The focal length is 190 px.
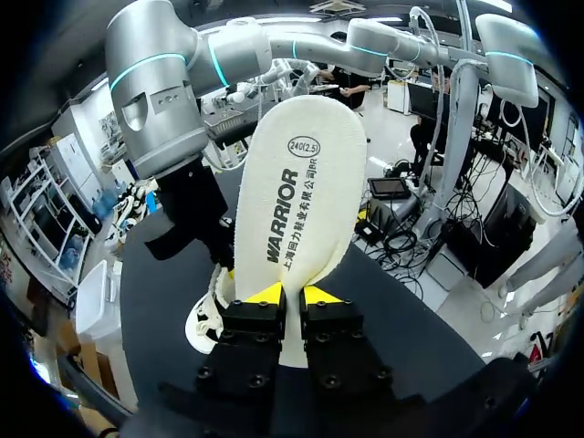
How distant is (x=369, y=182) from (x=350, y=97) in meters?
1.333

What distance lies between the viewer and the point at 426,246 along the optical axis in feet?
3.256

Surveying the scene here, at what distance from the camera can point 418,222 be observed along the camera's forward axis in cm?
107.3

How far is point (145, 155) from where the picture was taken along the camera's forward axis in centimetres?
14.0

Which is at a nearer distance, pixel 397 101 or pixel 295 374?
pixel 295 374

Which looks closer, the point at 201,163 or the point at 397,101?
the point at 201,163

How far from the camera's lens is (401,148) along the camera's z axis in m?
2.150

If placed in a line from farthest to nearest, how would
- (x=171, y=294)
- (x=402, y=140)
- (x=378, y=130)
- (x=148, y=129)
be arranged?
(x=378, y=130), (x=402, y=140), (x=171, y=294), (x=148, y=129)

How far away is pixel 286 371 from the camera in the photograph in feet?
0.829

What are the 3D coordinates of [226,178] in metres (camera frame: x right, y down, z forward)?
(-0.262, -0.142, 0.716)

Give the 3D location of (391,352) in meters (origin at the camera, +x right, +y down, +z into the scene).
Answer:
(0.172, 0.242, 0.241)

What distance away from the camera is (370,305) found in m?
0.316

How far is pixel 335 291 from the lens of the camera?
1.151ft

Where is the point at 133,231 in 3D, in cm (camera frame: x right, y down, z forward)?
(-67.7, 7.1, 60.7)

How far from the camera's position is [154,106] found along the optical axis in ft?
0.406

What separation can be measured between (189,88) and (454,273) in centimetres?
119.9

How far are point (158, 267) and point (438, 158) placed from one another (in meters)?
2.544

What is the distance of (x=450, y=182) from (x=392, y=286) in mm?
768

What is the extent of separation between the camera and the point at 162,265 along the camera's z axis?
1.508 feet

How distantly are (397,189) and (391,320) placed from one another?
100.7 centimetres

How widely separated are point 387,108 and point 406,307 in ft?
14.245

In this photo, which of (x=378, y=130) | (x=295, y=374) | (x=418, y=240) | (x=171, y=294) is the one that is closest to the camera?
(x=295, y=374)

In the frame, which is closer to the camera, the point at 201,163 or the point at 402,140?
the point at 201,163
